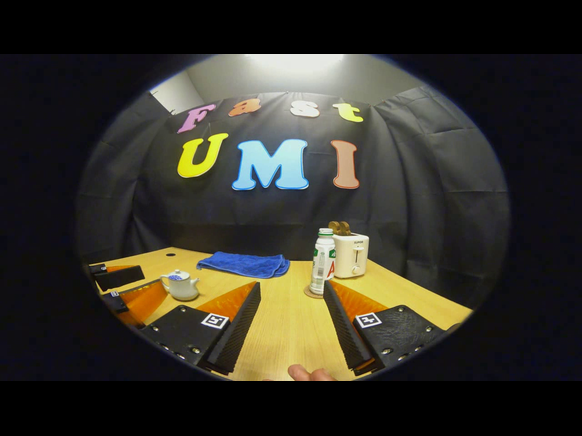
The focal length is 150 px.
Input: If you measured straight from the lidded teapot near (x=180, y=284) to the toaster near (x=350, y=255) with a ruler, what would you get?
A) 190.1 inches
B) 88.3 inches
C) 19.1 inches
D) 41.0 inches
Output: C)
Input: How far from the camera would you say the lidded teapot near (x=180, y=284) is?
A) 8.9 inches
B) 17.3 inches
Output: A)
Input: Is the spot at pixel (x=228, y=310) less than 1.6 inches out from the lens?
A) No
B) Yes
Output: A)
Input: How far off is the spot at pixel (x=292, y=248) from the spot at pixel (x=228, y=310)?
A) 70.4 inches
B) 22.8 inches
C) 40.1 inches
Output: B)
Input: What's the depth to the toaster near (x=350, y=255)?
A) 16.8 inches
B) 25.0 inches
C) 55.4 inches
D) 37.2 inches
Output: A)
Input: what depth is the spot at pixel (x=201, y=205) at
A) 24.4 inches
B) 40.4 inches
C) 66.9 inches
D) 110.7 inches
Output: A)
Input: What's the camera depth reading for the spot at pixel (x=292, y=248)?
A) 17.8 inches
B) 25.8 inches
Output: B)
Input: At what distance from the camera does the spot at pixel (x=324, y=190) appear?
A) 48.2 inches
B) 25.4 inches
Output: B)
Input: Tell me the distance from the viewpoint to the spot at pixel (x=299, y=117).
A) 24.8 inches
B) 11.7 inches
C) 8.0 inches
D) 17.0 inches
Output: A)
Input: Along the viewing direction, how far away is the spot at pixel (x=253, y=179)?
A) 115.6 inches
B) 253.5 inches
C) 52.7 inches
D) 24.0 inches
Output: D)
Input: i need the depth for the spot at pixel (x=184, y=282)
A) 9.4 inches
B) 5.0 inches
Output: A)
